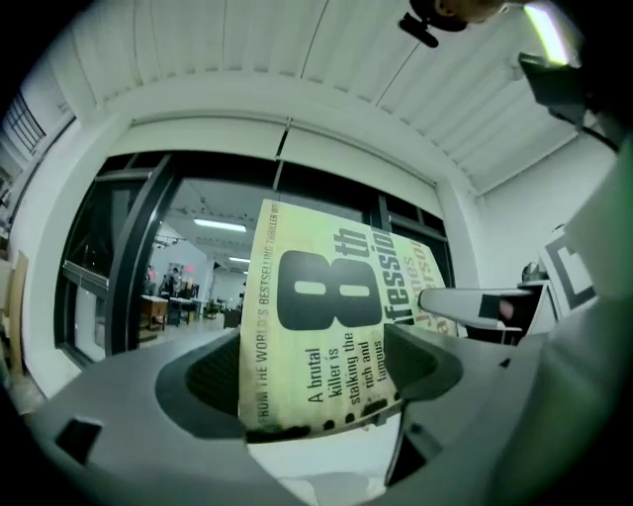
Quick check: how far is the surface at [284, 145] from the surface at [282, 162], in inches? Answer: 13.6 inches
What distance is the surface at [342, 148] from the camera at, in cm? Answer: 106.6 centimetres
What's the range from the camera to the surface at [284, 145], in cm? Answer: 89.7 centimetres
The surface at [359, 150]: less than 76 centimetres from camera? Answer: No
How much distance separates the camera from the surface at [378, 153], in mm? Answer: 1168 millimetres
